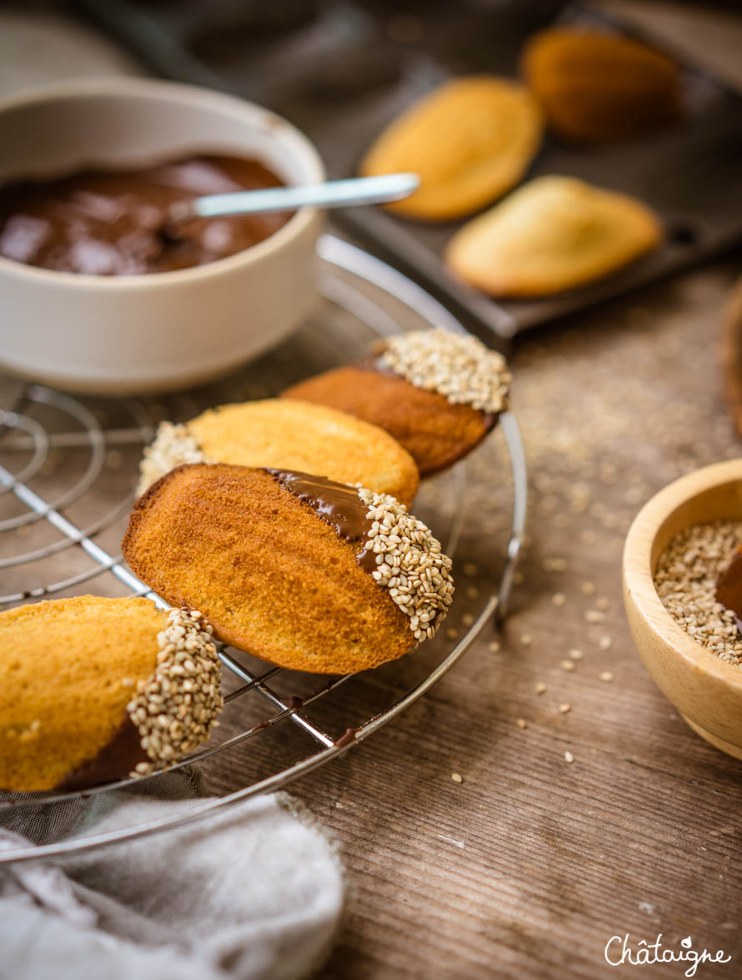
Give me the width of the golden brown madeleine crust seen at x=263, y=570, please. Use mm.
=> 41 millimeters.
What's the camera's distance to the spoon (mm)?
=> 325 millimeters.
How far away does the golden brown madeleine crust seen at x=263, y=570 sit from the point where this was shot (mm)?
=> 243 millimeters.
